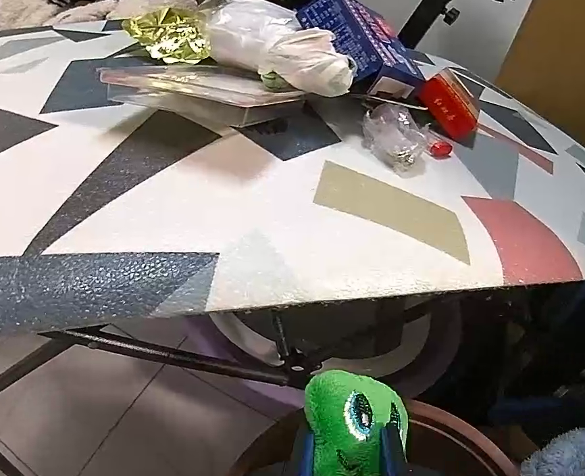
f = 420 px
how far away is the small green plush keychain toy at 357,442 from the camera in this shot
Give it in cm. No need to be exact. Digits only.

11

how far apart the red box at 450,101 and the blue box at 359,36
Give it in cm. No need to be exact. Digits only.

10

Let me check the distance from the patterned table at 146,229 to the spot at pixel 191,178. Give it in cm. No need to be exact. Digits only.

5

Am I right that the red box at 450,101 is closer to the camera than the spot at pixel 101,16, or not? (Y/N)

Y

